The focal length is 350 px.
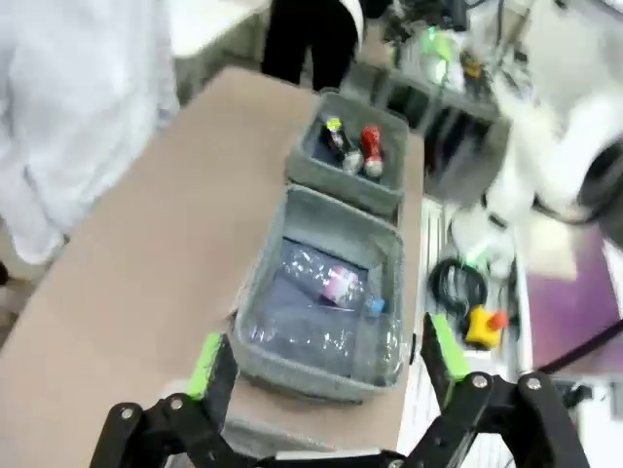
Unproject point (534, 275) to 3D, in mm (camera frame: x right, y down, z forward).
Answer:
(621, 101, 845)

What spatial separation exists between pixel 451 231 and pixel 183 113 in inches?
30.00

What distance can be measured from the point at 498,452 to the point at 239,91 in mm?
1062

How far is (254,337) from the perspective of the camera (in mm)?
485

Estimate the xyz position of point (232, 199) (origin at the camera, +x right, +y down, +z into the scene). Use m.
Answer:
(-0.145, -0.073, 0.632)

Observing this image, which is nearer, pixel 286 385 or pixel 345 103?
pixel 286 385

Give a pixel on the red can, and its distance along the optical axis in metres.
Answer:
(370, 146), 0.763 metres

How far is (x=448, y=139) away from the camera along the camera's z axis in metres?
1.91

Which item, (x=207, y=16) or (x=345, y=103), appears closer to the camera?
(x=345, y=103)

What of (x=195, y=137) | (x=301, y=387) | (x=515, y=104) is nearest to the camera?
(x=301, y=387)

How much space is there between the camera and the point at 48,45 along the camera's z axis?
33.1 centimetres

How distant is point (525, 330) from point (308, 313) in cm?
59.7

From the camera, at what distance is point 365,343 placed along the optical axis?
1.715ft

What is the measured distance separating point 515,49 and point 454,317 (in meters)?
2.23

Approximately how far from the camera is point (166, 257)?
1.732 ft

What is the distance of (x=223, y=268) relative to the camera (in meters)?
0.55

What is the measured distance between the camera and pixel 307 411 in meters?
0.45

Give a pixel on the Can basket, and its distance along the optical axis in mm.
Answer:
[304, 171], 654 mm

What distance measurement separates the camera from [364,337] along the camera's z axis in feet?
1.74
